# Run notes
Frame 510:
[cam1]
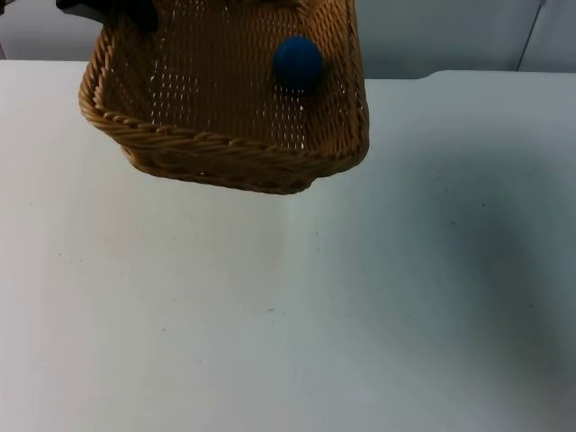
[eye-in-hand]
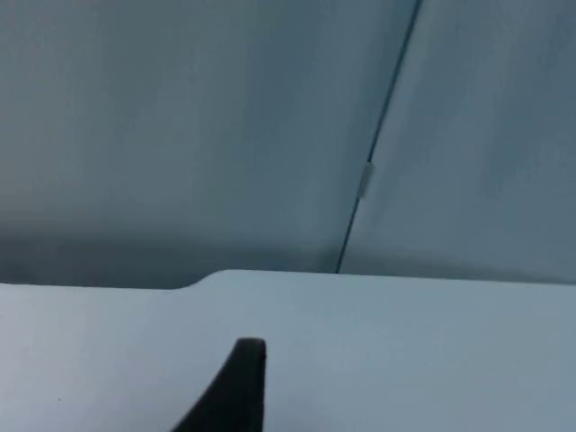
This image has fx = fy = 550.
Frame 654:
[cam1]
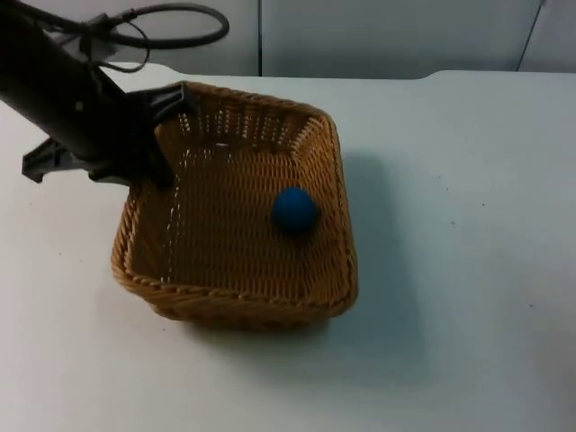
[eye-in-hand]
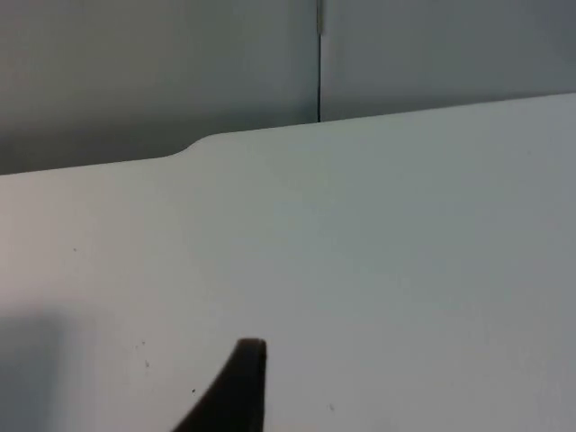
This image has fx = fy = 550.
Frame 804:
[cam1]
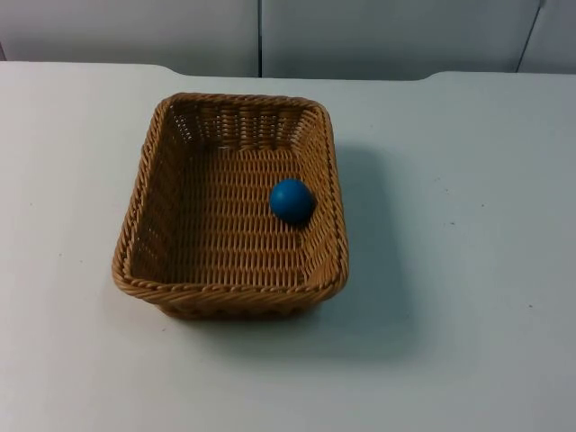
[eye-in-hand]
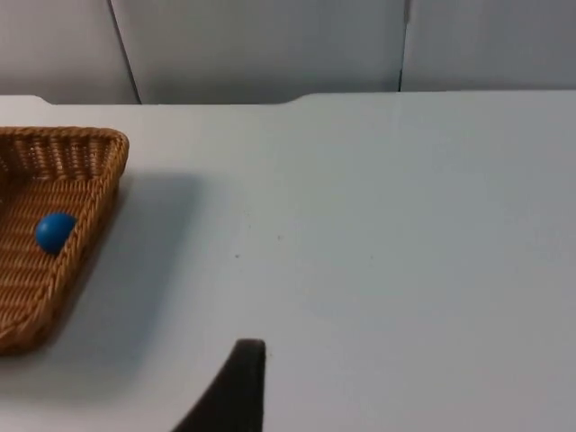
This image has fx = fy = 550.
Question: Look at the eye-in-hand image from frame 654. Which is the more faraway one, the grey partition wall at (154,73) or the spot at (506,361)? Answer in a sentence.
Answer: Looking at the grey partition wall at (154,73) and the spot at (506,361), the one further back is the grey partition wall at (154,73).

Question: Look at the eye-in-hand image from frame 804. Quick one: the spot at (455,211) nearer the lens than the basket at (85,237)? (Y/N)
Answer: N

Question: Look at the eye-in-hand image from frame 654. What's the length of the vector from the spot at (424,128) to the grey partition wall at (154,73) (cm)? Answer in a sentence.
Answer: Taking depth into account, the spot at (424,128) and the grey partition wall at (154,73) are 30.3 cm apart.

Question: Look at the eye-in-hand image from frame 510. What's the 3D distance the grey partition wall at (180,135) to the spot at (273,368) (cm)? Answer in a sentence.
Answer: Measured point to point, the grey partition wall at (180,135) and the spot at (273,368) are 23.2 cm apart.

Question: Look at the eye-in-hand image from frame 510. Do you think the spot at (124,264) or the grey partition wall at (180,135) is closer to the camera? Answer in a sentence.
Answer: Between the spot at (124,264) and the grey partition wall at (180,135), the lens is nearest to the grey partition wall at (180,135).

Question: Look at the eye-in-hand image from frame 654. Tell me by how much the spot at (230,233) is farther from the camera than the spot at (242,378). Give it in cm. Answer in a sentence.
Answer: The range offset of the spot at (230,233) beyond the spot at (242,378) is 42.0 cm.

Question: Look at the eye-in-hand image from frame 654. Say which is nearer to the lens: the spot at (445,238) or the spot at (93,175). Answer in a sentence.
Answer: Of the spot at (445,238) and the spot at (93,175), the camera is closer to the spot at (445,238).

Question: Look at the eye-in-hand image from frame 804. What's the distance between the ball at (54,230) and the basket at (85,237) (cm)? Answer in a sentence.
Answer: The Euclidean distance from the ball at (54,230) to the basket at (85,237) measures 7.4 cm.

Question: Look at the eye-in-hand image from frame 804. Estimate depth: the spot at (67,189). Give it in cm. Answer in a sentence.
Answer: The photo places the spot at (67,189) at a depth of 65.6 cm.

